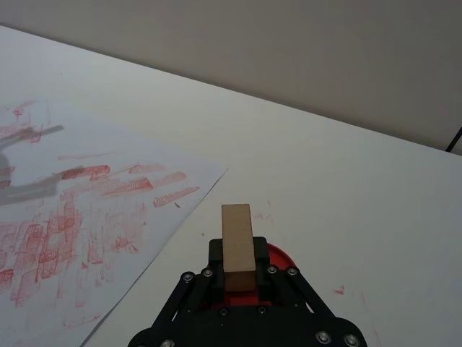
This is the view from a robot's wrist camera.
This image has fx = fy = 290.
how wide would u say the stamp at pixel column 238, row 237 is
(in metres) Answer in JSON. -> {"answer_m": 0.017}
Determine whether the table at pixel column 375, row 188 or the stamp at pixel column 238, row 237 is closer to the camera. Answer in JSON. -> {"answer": "stamp"}
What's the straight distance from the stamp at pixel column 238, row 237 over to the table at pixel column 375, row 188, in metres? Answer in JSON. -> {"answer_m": 0.176}
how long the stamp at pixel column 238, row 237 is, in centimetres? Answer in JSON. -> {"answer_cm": 5.0}
